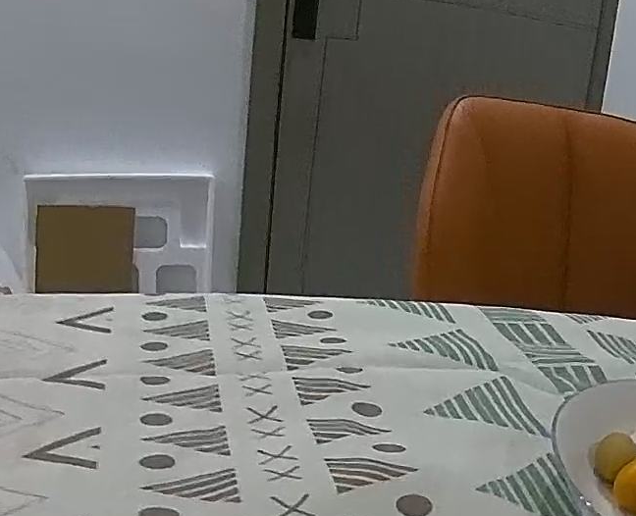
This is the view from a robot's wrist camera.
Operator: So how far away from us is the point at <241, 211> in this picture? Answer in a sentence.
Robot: From the lens, the point at <241, 211> is about 1.76 metres away.
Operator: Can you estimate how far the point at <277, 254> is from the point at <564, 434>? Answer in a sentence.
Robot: The estimated distance from the point at <277, 254> to the point at <564, 434> is 1.46 metres.
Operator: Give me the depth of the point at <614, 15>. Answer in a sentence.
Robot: The distance between the lens and the point at <614, 15> is 1.69 metres.
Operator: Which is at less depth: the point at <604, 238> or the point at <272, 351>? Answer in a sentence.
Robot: Between the point at <604, 238> and the point at <272, 351>, the one more in the foreground is the point at <272, 351>.
